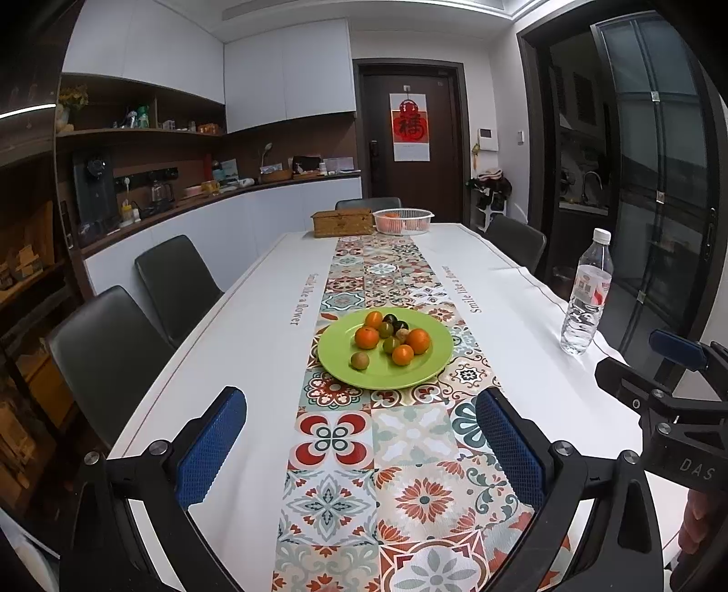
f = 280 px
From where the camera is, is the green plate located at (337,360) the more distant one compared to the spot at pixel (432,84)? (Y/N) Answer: N
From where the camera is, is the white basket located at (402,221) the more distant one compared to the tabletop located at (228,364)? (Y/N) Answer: Y
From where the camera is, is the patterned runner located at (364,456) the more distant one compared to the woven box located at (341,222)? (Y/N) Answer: N
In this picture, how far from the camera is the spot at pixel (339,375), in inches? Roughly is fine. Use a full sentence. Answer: Looking through the camera, the spot at pixel (339,375) is about 15 inches away.
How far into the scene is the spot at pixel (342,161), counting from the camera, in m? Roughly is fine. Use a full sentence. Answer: Along the camera's viewing axis, the spot at pixel (342,161) is 2.05 metres out.
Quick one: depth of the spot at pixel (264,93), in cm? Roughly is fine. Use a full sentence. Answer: The camera sees the spot at pixel (264,93) at a depth of 153 centimetres.
